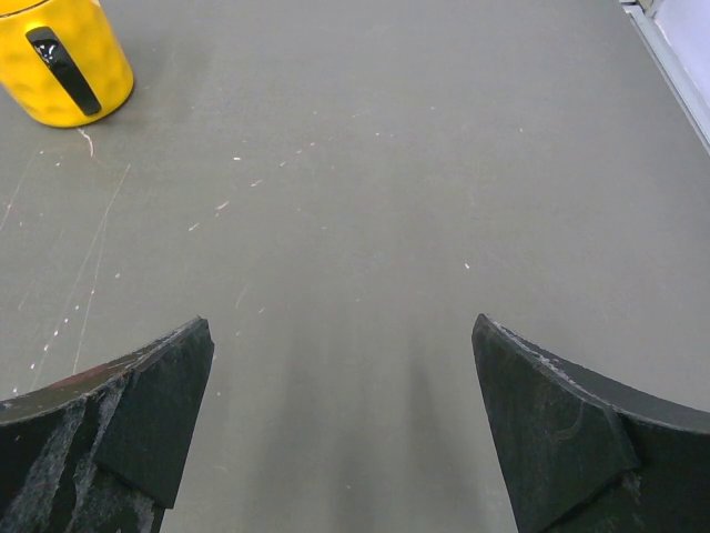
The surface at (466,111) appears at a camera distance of three hundred eighteen millimetres.
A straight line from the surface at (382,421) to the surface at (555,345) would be ninety-eight millimetres long.
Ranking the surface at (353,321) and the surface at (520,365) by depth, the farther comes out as the surface at (353,321).
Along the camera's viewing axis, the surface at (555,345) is two hundred twenty-four millimetres out.
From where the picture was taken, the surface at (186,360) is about one hundred twenty-five millimetres away.
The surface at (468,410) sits two hundred ten millimetres from the camera.
